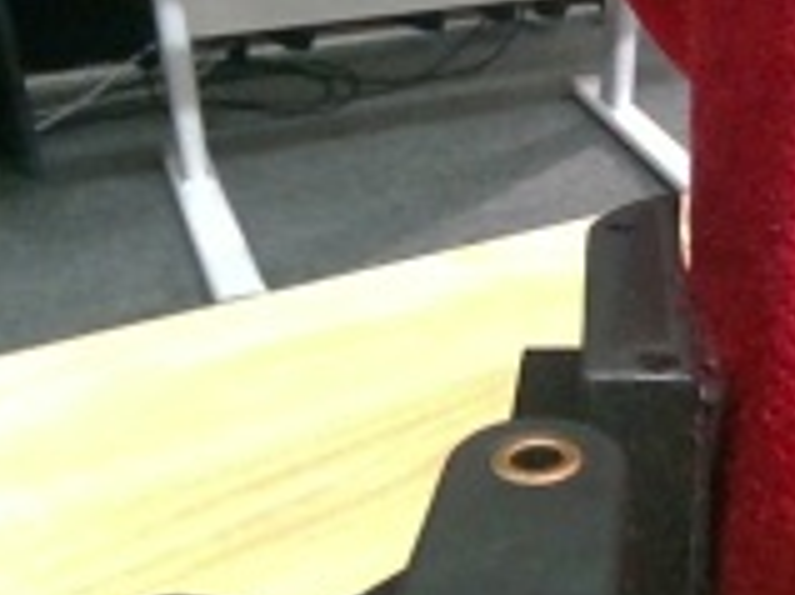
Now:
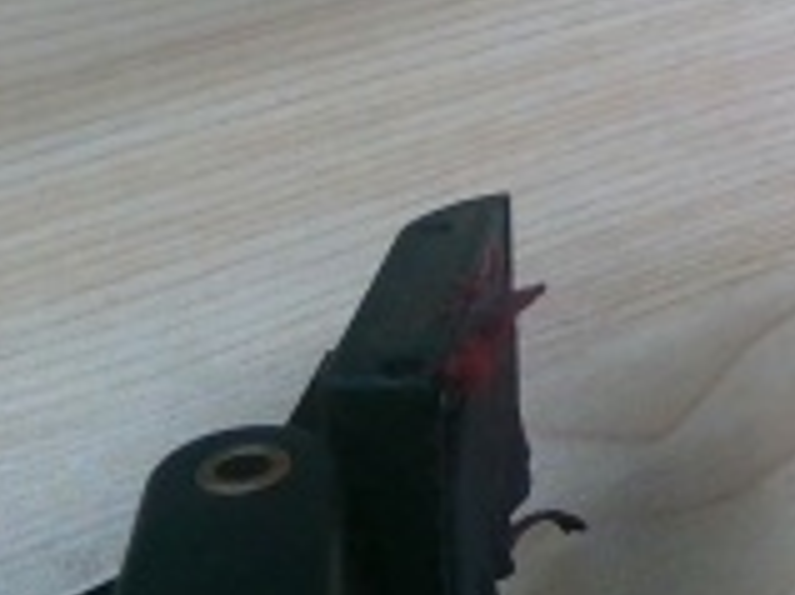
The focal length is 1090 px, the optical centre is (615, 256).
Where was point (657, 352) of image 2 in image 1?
out of view
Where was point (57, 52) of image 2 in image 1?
out of view
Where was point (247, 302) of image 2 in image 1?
out of view
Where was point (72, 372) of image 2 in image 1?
out of view
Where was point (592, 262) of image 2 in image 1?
out of view
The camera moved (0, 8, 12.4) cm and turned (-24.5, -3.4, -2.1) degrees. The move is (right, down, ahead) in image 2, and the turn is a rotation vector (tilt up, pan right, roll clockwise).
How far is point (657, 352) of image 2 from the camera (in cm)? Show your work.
In image 1: out of view, so can't triangulate
Depth ≈ 13.9 cm
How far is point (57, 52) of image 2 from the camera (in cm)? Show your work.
In image 1: out of view, so can't triangulate
Depth ≈ 16.1 cm
